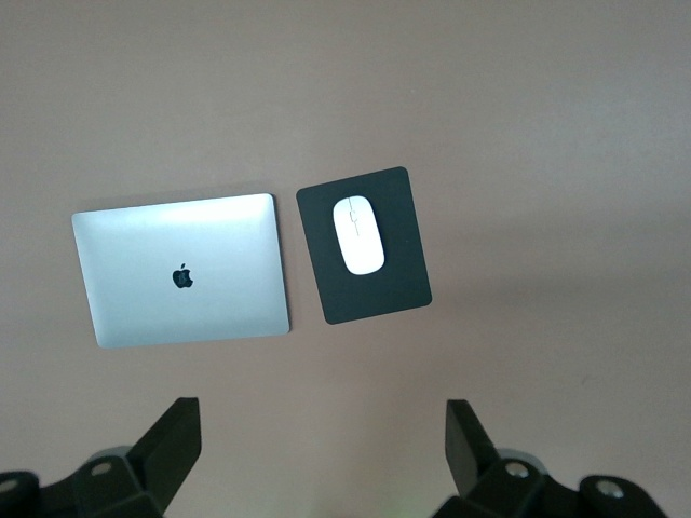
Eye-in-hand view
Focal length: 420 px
> How far off is the surface at (x=64, y=46) from the mouse seen at (x=360, y=234)? Give it in cm. Not visible? Then just say 'missing'.
49.4
> What is the Euclidean distance between the surface at (x=596, y=369) and the surface at (x=297, y=246)? Give it in cm.
49.6
> How far away does the surface at (x=141, y=118) sit from the point where this was shot? Give it in cm.
59.8
> At which pixel can you see the laptop, and how far away, in cm? Not visible? Then just say 'missing'.
(x=185, y=270), 62.3 cm
